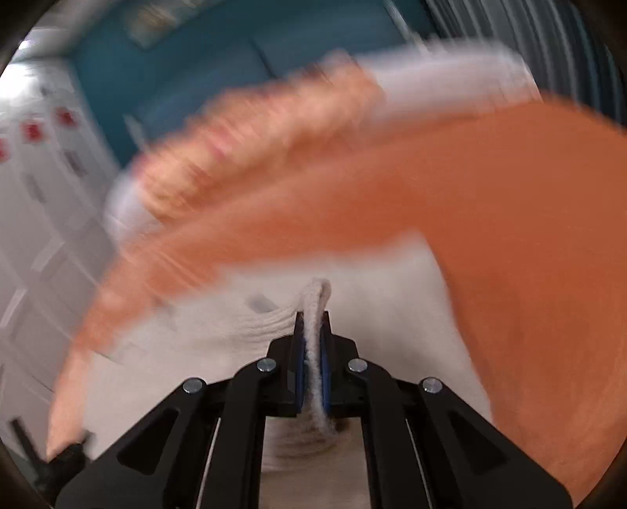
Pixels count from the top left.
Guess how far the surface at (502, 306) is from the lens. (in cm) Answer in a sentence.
The surface at (502, 306) lies at roughly 12.6 centimetres from the camera.
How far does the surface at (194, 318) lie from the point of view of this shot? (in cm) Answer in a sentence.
Along the camera's viewing axis, the surface at (194, 318) is 23.2 centimetres out.
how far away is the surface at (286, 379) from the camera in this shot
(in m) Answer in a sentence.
Seen from the camera, the surface at (286, 379) lies at a depth of 0.073 metres.
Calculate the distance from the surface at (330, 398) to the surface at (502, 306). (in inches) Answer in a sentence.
As the crow flies, the surface at (330, 398) to the surface at (502, 306) is 5.5 inches.
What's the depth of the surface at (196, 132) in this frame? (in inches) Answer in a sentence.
The surface at (196, 132) appears at a camera distance of 22.2 inches.
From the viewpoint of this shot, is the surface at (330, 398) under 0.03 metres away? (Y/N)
N.
